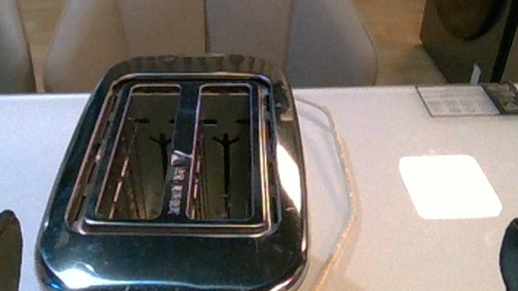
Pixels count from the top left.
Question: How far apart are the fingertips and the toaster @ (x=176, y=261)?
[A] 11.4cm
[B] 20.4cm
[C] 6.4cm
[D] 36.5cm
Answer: [B] 20.4cm

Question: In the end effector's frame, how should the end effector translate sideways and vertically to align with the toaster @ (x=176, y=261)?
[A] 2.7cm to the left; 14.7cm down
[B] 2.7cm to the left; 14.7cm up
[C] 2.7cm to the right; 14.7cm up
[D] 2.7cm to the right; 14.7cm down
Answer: [A] 2.7cm to the left; 14.7cm down

